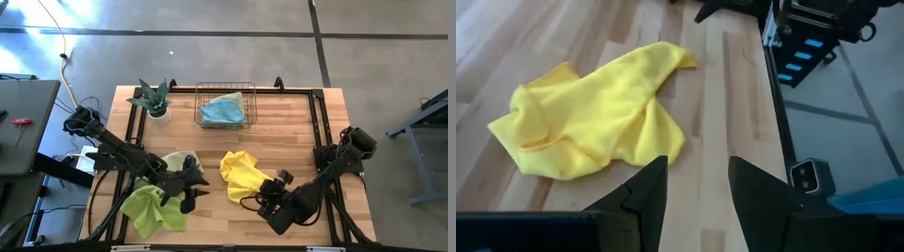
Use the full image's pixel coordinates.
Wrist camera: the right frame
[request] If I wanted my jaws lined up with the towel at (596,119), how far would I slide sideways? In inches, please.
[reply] 4.8in left.
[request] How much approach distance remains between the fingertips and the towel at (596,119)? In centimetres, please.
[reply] 18.5cm.
